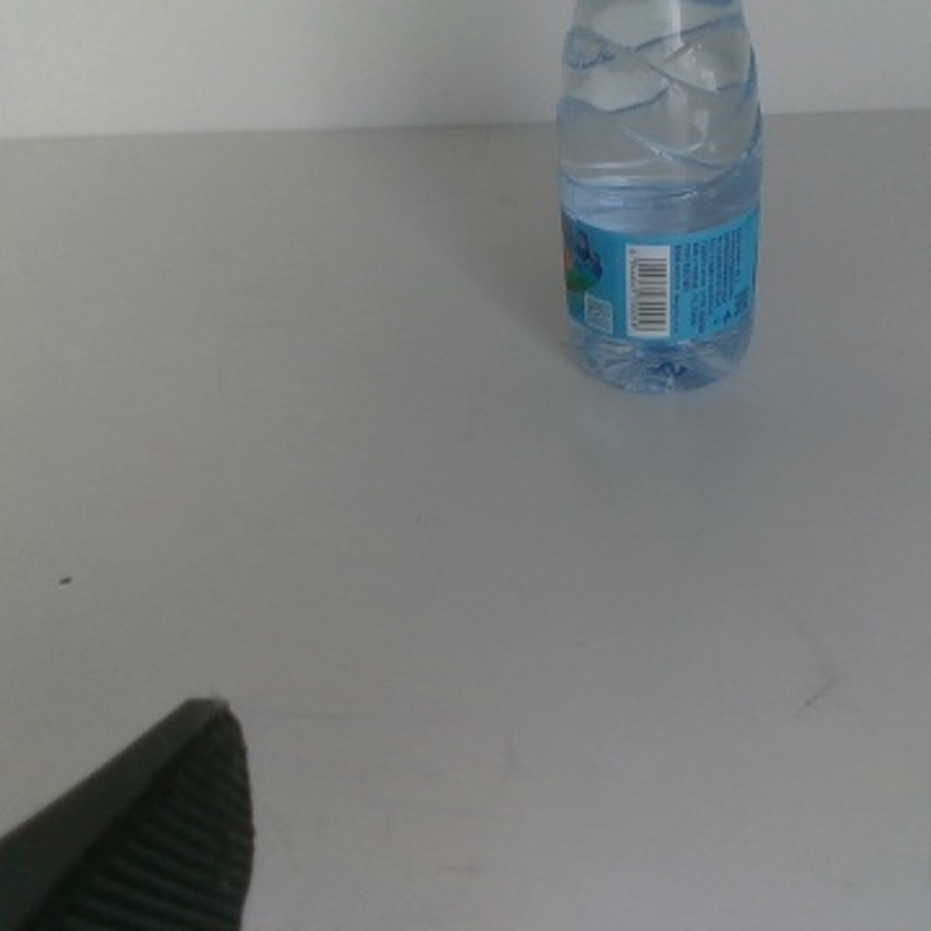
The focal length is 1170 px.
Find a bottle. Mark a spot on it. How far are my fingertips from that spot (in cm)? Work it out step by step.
Where the fingertips would meet: at (592, 786), depth ≈ 11.9 cm
Bottle: at (655, 115), depth ≈ 35.3 cm
Ahead = object depth - fingertip depth = 35.3 - 11.9 = 23.4 cm
Right of the fingertips ≈ 3.3 cm
Down from the fingertips ≈ -13.9 cm
Distance = sqrt(ahead^2 + right^2 + down^2) = sqrt(23.4^2 + 3.3^2 + (-13.9)^2) = 27.4 cm
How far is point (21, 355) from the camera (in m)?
0.454
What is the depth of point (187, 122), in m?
0.622
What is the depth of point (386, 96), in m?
0.609
